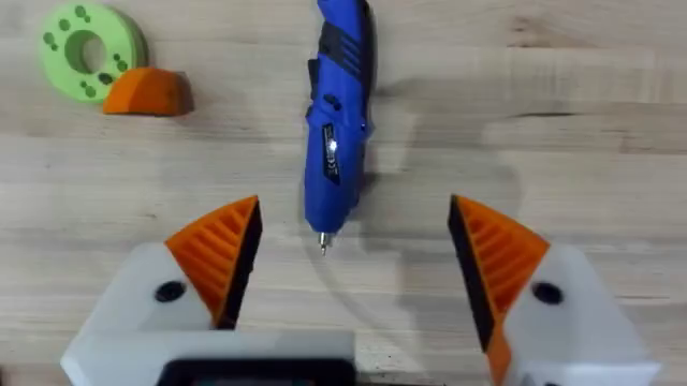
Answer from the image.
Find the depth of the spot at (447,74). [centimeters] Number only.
36
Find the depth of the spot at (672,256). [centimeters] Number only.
37
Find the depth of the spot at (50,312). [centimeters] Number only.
41
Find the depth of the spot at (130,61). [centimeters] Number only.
35
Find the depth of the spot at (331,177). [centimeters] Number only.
33
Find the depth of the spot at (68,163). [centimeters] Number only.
38
